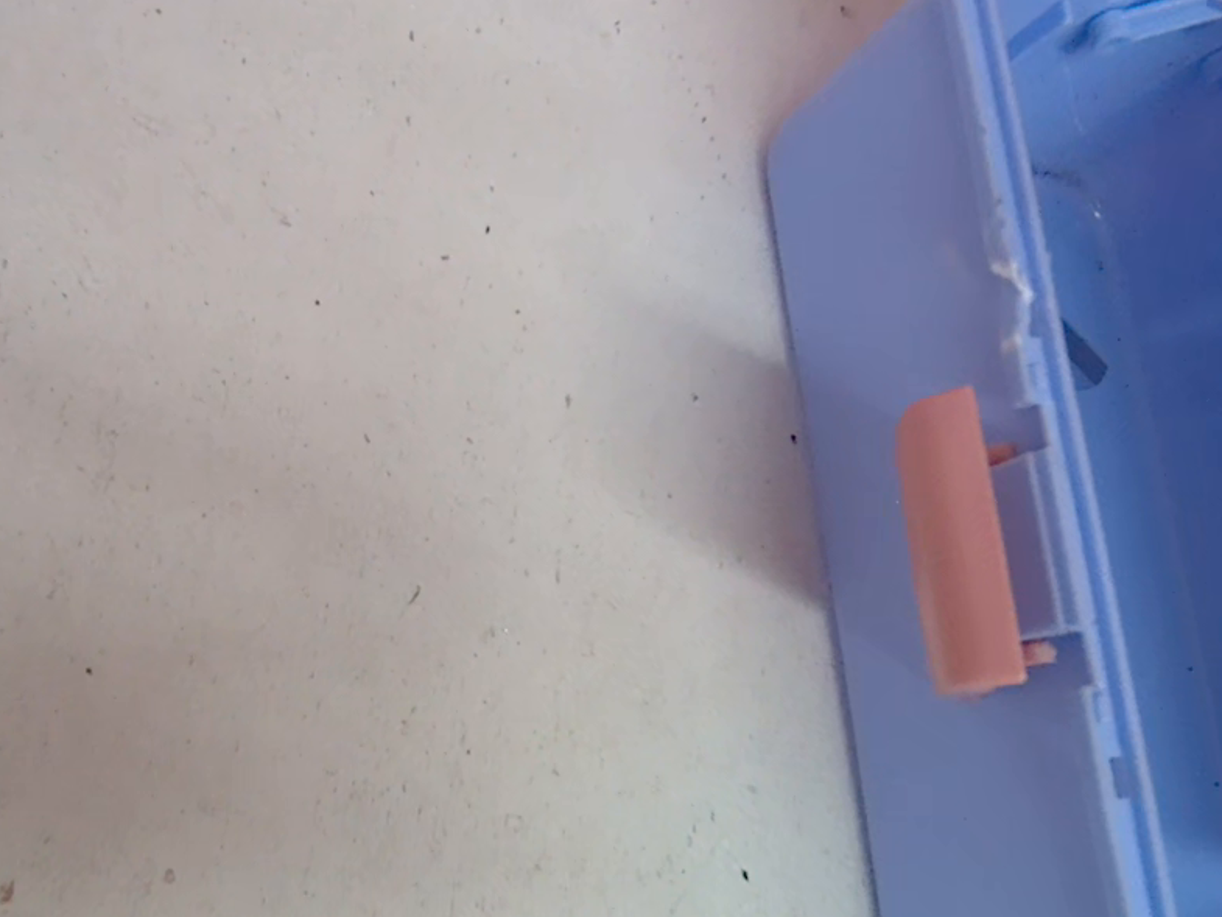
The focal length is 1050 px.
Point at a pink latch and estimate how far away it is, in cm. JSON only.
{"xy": [962, 542], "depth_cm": 17.7}
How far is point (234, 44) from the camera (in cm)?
21.9
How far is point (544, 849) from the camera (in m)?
0.212
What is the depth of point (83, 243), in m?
0.198
